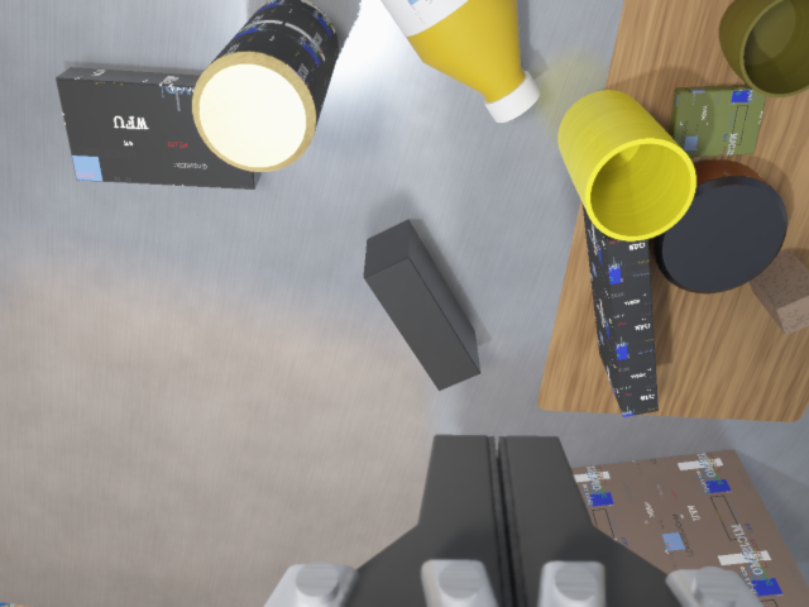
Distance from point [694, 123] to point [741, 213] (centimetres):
6.3
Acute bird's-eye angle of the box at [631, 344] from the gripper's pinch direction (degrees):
77
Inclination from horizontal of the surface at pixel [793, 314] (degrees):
0
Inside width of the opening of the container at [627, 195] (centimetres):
5.3
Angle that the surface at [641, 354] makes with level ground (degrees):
0
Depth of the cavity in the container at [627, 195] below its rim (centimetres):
8.7
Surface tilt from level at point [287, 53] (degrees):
90
